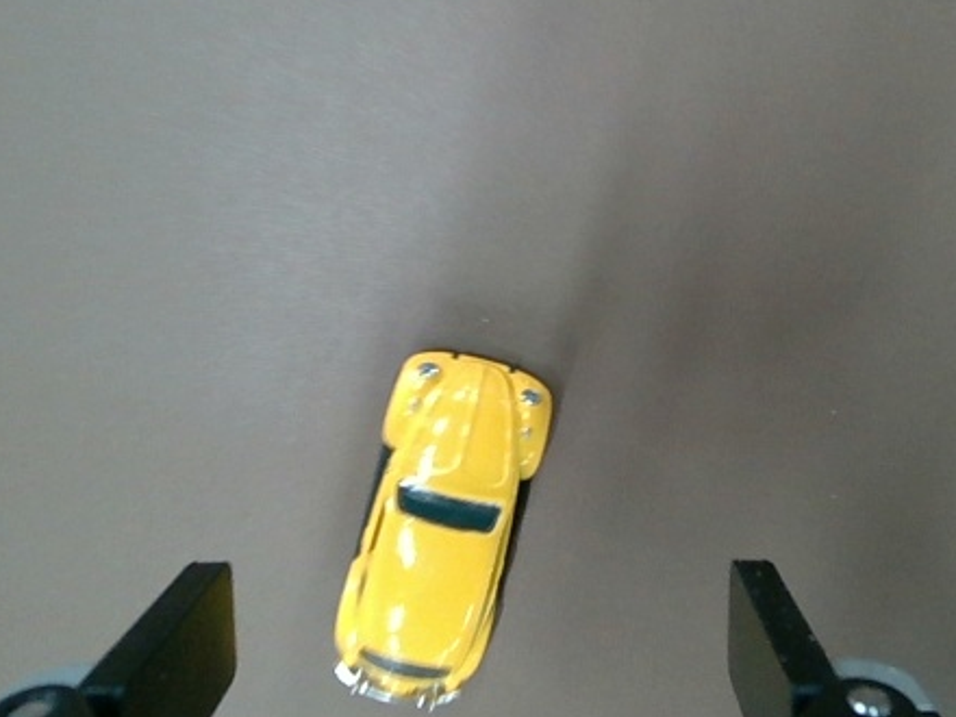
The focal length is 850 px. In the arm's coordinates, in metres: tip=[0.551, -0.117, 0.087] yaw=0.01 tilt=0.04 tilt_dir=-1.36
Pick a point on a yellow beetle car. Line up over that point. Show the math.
Yellow beetle car: pixel (466, 433)
Going straight down, the gripper lands at: (498, 447)
Gap right in the picture ≈ -0.009 m
Gap up in the picture ≈ 0.004 m
Picture right, in the arm's axes = (cos(yaw), sin(yaw)) = (cos(0.01), sin(0.01)) = (1.000, 0.010)
Picture up, in the arm's axes = (-sin(yaw), cos(yaw)) = (-0.010, 1.000)
Move = gap right * picture right + gap up * picture up = -0.009 * (1.000, 0.010) + 0.004 * (-0.010, 1.000) = (-0.009, 0.004) m
New position = tip + move = (0.551, -0.117) + (-0.009, 0.004) = (0.542, -0.113) m
Distance to move = sqrt((-0.009)^2 + 0.004^2) = 0.010 m
Lined up already (within 0.02 m)? 0.010 < 0.02, so yes
